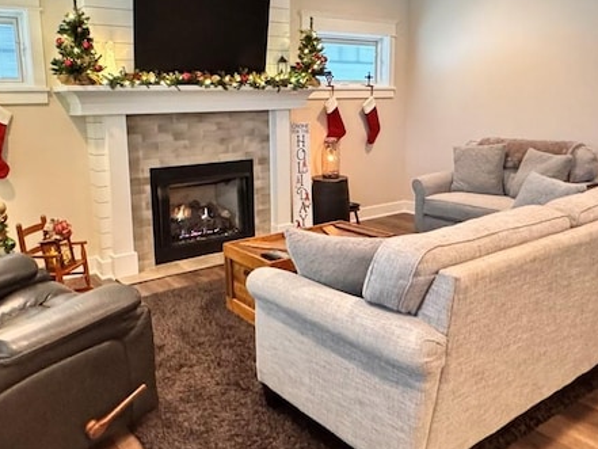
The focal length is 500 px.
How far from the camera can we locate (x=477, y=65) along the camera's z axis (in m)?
5.26

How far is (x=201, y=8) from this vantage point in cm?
387

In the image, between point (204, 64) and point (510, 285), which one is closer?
point (510, 285)

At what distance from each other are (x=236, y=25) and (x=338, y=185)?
179 centimetres

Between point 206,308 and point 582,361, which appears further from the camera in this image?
point 206,308

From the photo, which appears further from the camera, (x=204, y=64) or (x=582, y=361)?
(x=204, y=64)

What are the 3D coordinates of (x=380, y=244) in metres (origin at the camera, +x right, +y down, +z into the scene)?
(0.28, 0.07, 1.74)

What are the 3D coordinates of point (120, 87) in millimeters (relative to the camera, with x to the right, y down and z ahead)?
(-1323, -1013, 3543)

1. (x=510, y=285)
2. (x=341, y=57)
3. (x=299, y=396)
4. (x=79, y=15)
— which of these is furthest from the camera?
(x=341, y=57)

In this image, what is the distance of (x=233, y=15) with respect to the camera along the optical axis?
4.08 metres

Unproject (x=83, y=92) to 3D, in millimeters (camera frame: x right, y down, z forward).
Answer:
(-1559, -951, 3453)

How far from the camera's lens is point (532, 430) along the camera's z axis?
2.20 metres

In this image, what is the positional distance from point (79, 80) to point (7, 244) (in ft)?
4.23

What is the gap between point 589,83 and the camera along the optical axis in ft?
14.7

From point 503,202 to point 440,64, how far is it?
211cm

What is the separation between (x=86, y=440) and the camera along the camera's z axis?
1882mm

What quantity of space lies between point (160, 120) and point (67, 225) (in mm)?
1229

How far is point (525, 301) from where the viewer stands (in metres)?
1.81

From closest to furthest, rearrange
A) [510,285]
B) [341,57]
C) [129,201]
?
[510,285] → [129,201] → [341,57]

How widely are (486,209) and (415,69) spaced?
2406 millimetres

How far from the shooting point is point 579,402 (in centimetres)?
241

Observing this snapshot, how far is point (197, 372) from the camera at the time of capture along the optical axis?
8.39 ft

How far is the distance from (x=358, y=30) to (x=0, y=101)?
11.8ft
